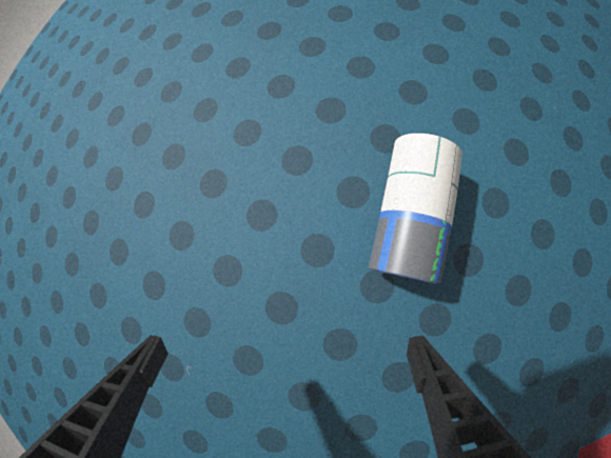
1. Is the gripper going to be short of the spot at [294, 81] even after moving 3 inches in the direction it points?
Yes
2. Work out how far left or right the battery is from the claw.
Right: 2.0 inches
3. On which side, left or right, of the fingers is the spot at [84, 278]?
Left
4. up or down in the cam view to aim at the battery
Up
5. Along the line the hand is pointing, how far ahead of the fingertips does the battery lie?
1.9 inches
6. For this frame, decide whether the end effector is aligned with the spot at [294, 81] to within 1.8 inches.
No
